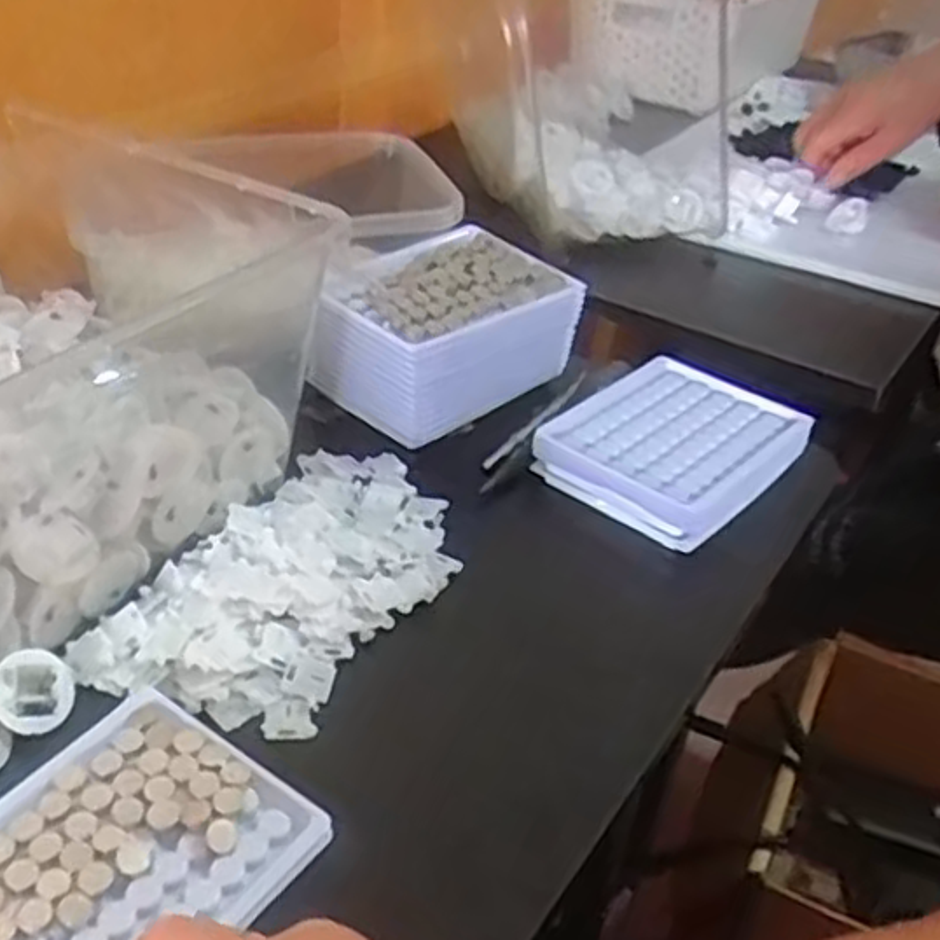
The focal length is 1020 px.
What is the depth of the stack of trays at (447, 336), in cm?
59.5
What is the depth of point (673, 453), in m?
0.546
